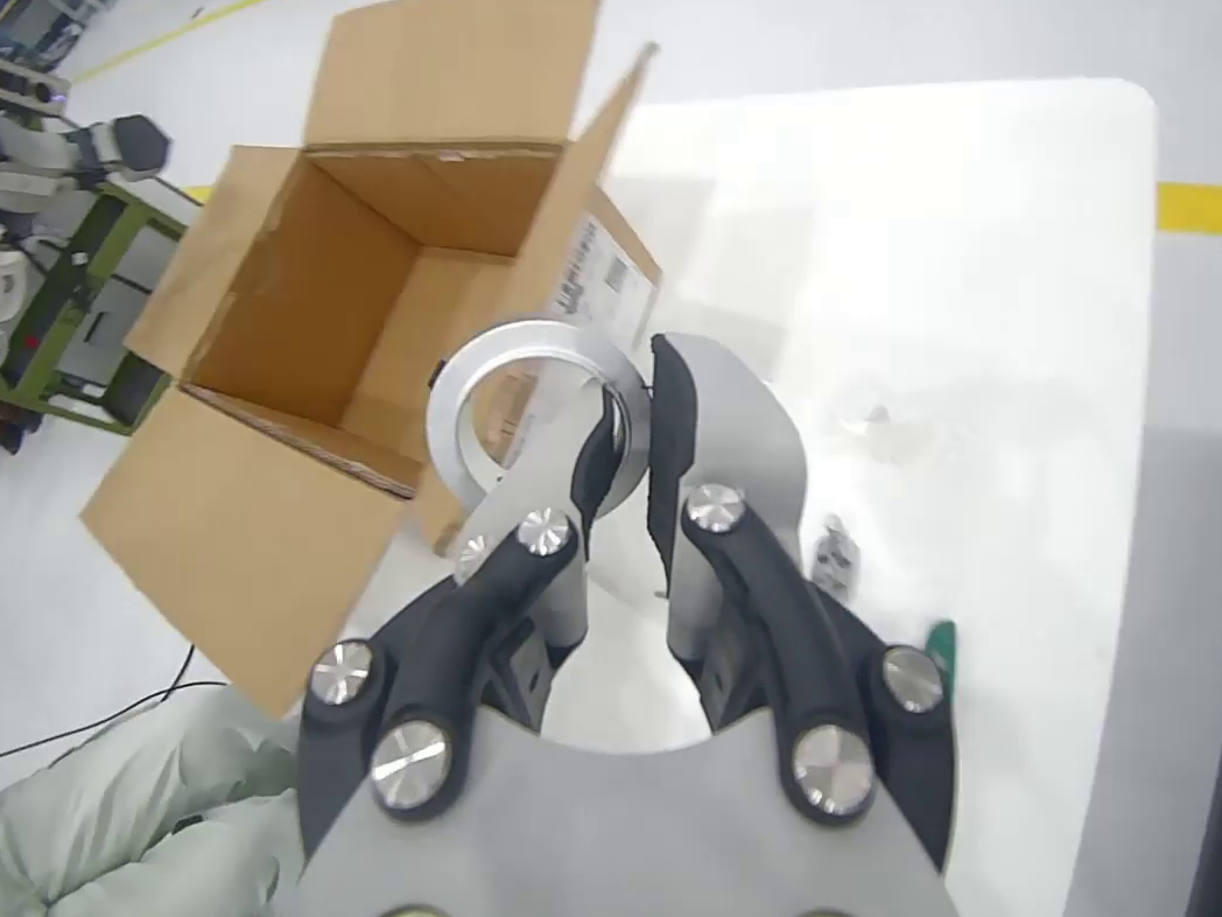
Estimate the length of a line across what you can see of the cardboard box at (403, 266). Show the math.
True size ≈ 44.7 cm
Opposite edges: (136, 584), (589, 45)
Size in pixels = √((589 - 136)² + (584 - 45)²) = 704 px
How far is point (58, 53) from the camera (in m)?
3.762
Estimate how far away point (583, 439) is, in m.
0.108
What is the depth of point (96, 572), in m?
1.580
